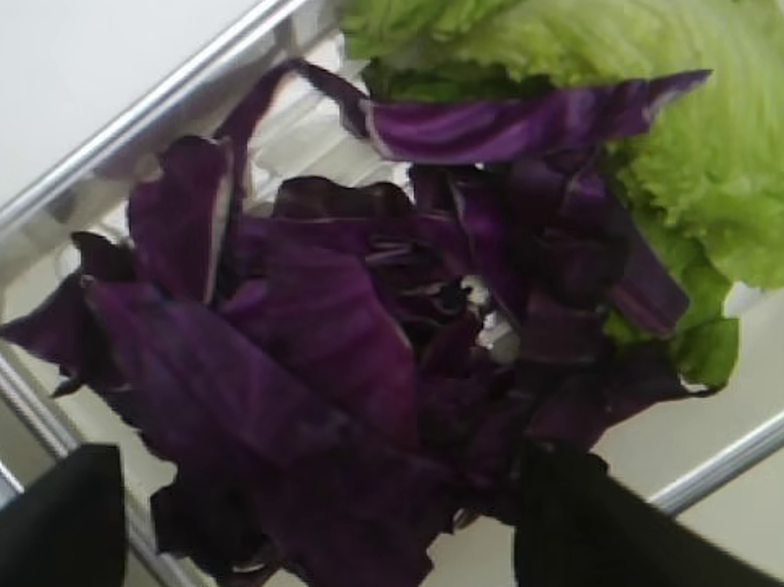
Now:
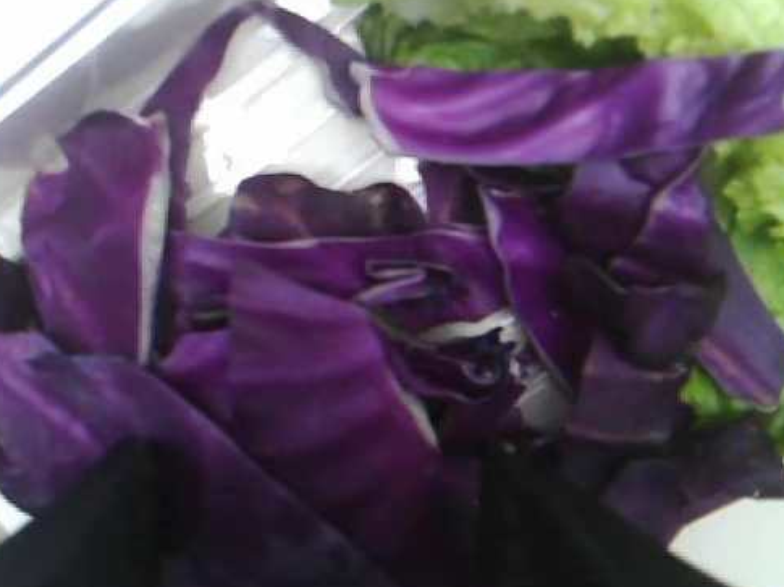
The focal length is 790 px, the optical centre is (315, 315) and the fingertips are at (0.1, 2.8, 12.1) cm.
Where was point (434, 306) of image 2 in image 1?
[420, 271]
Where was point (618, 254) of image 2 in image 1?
[547, 225]
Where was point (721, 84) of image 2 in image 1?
[604, 103]
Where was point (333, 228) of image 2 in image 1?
[347, 213]
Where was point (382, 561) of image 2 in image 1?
[377, 431]
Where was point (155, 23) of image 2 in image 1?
[225, 76]
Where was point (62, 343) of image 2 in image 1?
[162, 290]
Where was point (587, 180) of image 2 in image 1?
[522, 172]
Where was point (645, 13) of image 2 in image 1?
[554, 60]
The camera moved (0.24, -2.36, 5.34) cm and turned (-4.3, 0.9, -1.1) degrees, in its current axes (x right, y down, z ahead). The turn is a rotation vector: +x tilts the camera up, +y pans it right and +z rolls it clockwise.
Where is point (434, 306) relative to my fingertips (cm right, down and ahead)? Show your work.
In image 1: (420, 271)
Lens distortion: small
Without the rotation = (420, 271) rotated by (4.3, -0.9, 1.1) degrees = (409, 213)
Disparity in y = 213 - 306 = -93 px
Pixels from centre = 213 - 315 = -102 px
Depth = (focal length * move down - pixels from centre * move ahead) / disparity = (790 * (-2.36) - (-102) * 5.34) / (-93) = (-1864.4 - (-544.68)) / (-93) = -1319.72 / (-93) = 14.2 cm
Right of the camera = (x - centre x) * depth / focal length = (434 - 315) * 14.2 / 790 = 2.1 cm
Down from the camera = (y - centre y) * depth / focal length = (306 - 315) * 14.2 / 790 = -0.2 cm
From the fingertips = (right, down, depth) - fingertips = (2.1, -0.2, 14.2) - (0.1, 2.8, 12.1) = (2.0, -3.0, 2.1) cm
Between the fingers? no
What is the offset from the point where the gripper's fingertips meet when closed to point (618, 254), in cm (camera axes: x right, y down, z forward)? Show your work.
In image 1: (547, 225)
Lens distortion: small
Without the rotation = (547, 225) rotated by (4.3, -0.9, 1.1) degrees = (538, 169)
Disparity in y = 169 - 254 = -85 px
Pixels from centre = 169 - 315 = -146 px
Depth = (focal length * move down - pixels from centre * move ahead) / disparity = (790 * (-2.36) - (-146) * 5.34) / (-85) = (-1864.4 - (-779.64)) / (-85) = -1084.76 / (-85) = 12.8 cm
Right of the camera = (x - centre x) * depth / focal length = (618 - 315) * 12.8 / 790 = 4.9 cm
Down from the camera = (y - centre y) * depth / focal length = (254 - 315) * 12.8 / 790 = -1.0 cm
From the fingertips = (right, down, depth) - fingertips = (4.9, -1.0, 12.8) - (0.1, 2.8, 12.1) = (4.8, -3.8, 0.7) cm
Between the fingers? no
